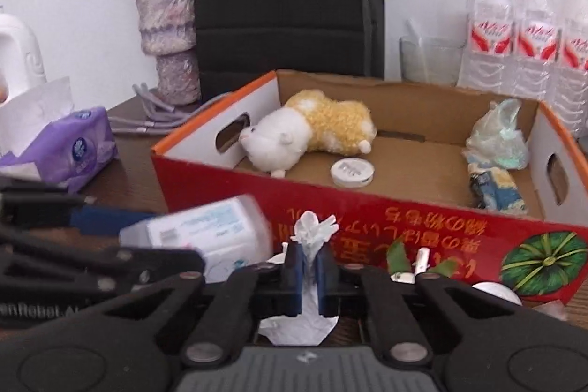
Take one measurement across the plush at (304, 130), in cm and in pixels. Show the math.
Actual size ≈ 13.2 cm
Endpoints: (243, 148), (369, 112)
Size in pixels = sqrt((369 - 243)^2 + (148 - 112)^2) = 131 px
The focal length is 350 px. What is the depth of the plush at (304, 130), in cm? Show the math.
Depth = focal length * actual size / size in pixels = 350 * 13.2 / 131 = 35.3 cm
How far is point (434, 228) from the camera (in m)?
0.187
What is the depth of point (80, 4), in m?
0.673
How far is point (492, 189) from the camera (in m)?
0.256
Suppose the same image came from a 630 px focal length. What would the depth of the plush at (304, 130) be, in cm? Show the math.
Depth = focal length * actual size / size in pixels = 630 * 13.2 / 131 = 63.5 cm
